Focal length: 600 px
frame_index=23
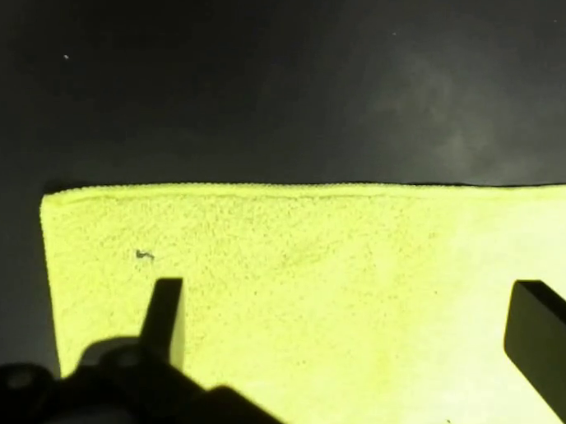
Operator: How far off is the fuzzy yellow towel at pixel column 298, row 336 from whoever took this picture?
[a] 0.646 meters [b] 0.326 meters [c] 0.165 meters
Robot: [b] 0.326 meters
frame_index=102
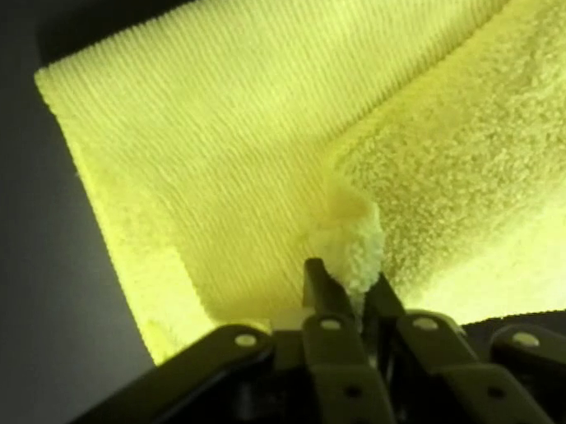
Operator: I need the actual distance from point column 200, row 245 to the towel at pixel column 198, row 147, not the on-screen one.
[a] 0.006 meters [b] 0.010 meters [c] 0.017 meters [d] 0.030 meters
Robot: [d] 0.030 meters
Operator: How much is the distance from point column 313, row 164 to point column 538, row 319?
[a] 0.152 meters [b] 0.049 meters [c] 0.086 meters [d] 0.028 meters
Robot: [a] 0.152 meters
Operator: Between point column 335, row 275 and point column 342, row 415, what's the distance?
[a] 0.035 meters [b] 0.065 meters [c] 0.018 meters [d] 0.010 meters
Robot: [b] 0.065 meters
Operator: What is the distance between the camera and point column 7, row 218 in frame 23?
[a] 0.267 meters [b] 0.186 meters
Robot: [a] 0.267 meters
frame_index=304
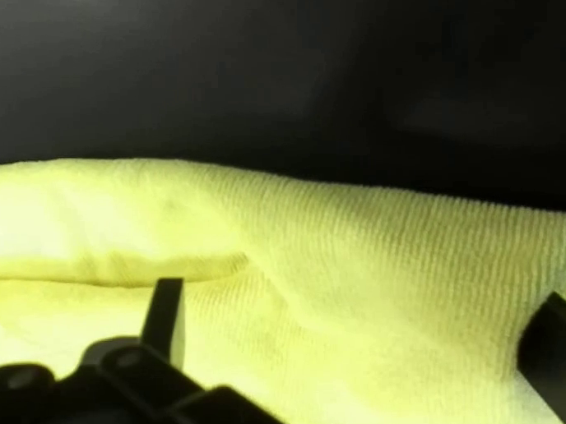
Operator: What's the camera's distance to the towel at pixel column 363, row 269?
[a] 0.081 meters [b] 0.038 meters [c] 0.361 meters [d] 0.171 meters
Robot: [d] 0.171 meters
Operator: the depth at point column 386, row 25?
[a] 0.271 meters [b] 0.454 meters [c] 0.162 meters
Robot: [c] 0.162 meters
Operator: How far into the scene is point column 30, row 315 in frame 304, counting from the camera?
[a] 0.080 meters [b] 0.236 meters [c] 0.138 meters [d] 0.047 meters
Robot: [b] 0.236 meters
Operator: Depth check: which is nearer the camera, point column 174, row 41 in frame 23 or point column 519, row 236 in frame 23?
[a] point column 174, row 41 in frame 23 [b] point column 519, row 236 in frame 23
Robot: [a] point column 174, row 41 in frame 23
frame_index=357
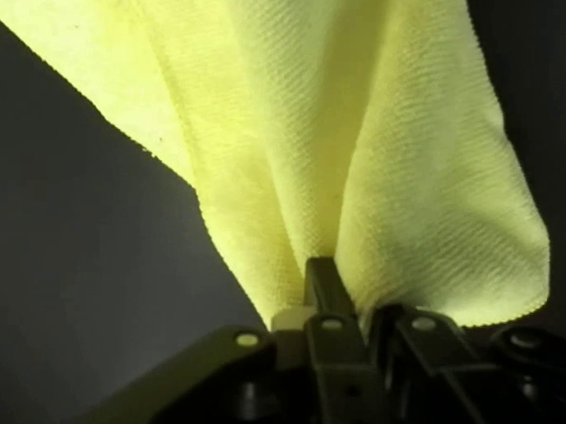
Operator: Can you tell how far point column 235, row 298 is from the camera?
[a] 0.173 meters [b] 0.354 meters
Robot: [b] 0.354 meters
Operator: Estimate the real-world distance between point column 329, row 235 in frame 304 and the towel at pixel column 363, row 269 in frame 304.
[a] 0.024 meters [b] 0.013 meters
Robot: [b] 0.013 meters
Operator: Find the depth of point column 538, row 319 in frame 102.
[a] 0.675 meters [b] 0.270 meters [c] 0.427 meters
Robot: [b] 0.270 meters
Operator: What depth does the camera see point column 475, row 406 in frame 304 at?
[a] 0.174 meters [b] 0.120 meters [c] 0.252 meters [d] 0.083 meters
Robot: [a] 0.174 meters
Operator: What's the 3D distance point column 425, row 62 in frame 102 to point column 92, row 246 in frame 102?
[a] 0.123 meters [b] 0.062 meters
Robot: [a] 0.123 meters
